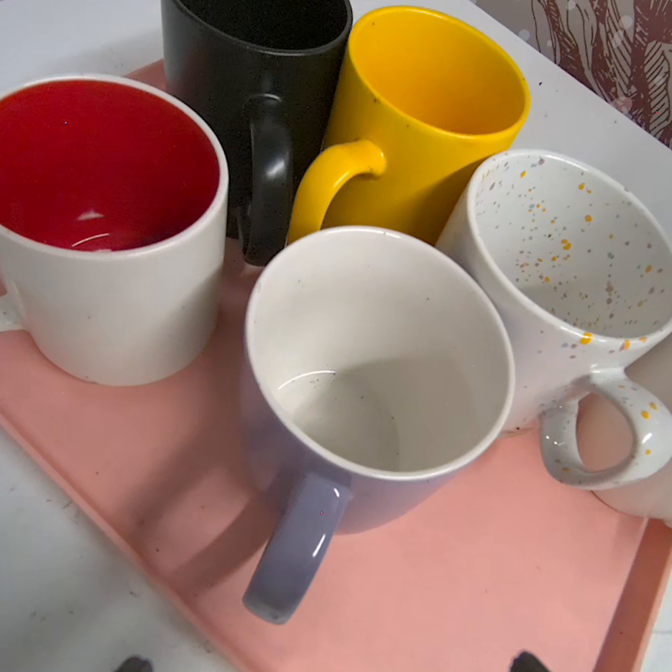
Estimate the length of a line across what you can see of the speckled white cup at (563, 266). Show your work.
Physical size: about 12.8 cm
Edges: (519, 150), (643, 477)
Apparent size = sqrt((643 - 519)^2 + (477 - 150)^2) = 350 px
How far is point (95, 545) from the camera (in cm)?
18.8
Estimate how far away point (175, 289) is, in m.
0.17
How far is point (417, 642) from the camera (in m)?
0.20
